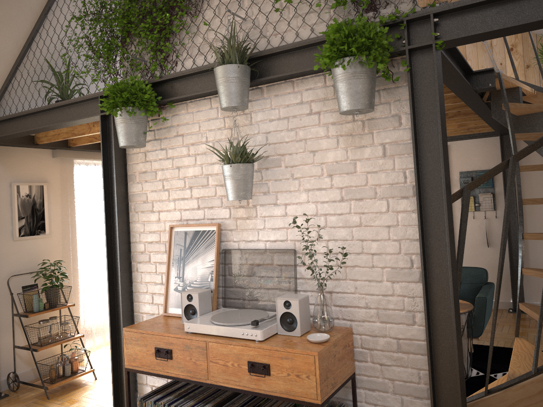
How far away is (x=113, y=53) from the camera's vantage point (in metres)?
3.41

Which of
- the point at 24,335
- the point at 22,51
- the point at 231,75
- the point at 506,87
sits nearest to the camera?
the point at 231,75

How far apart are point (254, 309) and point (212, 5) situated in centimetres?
191

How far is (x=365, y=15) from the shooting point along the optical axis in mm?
2459

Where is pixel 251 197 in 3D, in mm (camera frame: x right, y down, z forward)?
(-113, 82, 2662)

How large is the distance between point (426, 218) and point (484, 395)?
935 mm

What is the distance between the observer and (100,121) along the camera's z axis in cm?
340

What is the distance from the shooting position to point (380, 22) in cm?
230

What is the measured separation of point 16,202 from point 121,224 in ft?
6.65

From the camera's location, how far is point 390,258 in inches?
94.8

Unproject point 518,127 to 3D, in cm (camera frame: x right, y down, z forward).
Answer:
(195, -44, 370)

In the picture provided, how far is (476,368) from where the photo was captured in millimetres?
4328

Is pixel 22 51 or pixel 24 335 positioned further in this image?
pixel 24 335

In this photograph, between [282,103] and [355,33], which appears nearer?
[355,33]

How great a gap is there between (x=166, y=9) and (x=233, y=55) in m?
0.86

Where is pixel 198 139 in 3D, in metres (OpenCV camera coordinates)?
(-0.47, -0.29, 3.06)

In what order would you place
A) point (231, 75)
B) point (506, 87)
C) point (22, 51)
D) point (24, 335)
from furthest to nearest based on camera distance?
point (24, 335) > point (22, 51) > point (506, 87) > point (231, 75)

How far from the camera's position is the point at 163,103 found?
313 centimetres

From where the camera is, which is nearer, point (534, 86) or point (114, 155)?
point (114, 155)

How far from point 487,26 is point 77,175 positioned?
456cm

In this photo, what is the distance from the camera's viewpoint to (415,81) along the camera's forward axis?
2.31 meters

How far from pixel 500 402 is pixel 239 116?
6.72 feet

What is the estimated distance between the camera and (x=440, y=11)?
220cm
